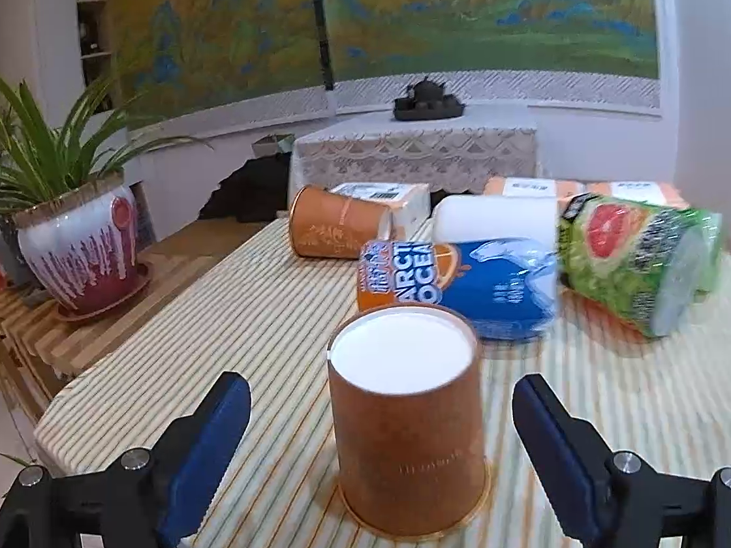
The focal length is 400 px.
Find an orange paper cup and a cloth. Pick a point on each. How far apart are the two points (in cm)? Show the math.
Orange paper cup: pixel (329, 225), depth ~ 37.1 cm
Cloth: pixel (455, 154), depth ~ 104.2 cm
Offset in the image plane ~ 36.6 cm
Depth offset = 104.2 - 37.1 = 67.1 cm
Total distance = sqrt(offset in the image plane**2 + depth offset**2) = sqrt(36.6**2 + 67.1**2) = 76.4 cm
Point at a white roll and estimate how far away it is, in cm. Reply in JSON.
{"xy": [463, 216], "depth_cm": 30.1}
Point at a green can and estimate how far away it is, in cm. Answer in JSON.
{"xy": [633, 257], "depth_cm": 21.5}
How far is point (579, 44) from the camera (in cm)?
133.0
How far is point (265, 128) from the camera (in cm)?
191.2
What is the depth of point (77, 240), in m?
0.331
